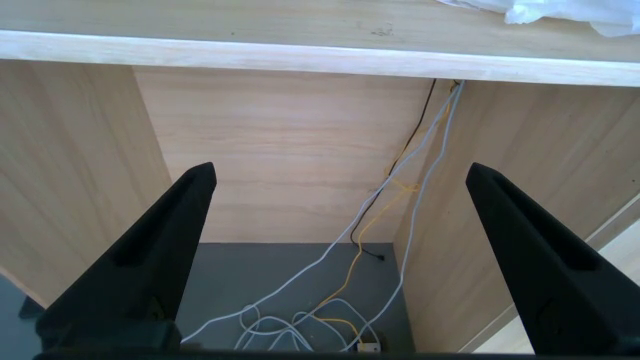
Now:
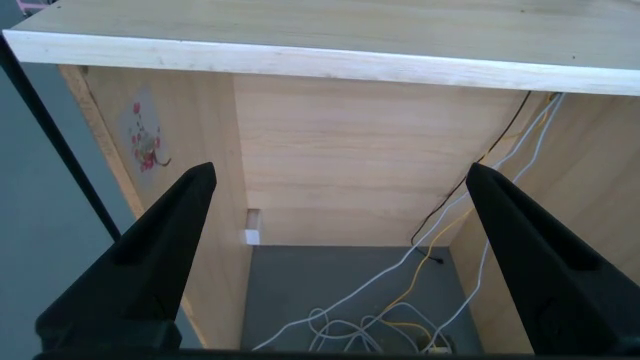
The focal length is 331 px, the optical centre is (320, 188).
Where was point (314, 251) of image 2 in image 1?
[255, 246]
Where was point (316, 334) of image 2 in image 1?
[245, 330]
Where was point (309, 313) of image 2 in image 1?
[241, 307]
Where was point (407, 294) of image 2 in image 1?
[342, 290]
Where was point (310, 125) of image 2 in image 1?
[220, 120]
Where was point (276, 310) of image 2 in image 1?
[209, 303]
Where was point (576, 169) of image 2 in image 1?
[474, 161]
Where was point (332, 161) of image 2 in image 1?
[251, 156]
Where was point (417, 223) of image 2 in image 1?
[355, 219]
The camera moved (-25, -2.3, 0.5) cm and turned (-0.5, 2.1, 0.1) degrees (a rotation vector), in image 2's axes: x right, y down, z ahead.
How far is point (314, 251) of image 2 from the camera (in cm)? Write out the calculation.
Match in image 1: (255, 246)
Lens distortion: small
Without the rotation = (255, 246) rotated by (0.5, -2.1, -0.1) degrees = (243, 244)
Shift in x = 243 − 314 = -71 px
Pixels from centre = 243 − 320 = -77 px
Depth = (focal length × move right − pixels from centre × move ahead) ÷ shift = (331 × (-25) − (-77) × 0.5) ÷ (-71) = (-8275 − (-38.5)) ÷ (-71) = -8236.5 ÷ (-71) = 116.0 cm
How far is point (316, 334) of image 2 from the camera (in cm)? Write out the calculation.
Match in image 1: (245, 330)
Lens distortion: small
Without the rotation = (245, 330) rotated by (0.5, -2.1, -0.1) degrees = (233, 328)
Shift in x = 233 − 316 = -83 px
Pixels from centre = 233 − 320 = -87 px
Depth = (focal length × move right − pixels from centre × move ahead) ÷ shift = (331 × (-25) − (-87) × 0.5) ÷ (-83) = (-8275 − (-43.5)) ÷ (-83) = -8231.5 ÷ (-83) = 99.2 cm
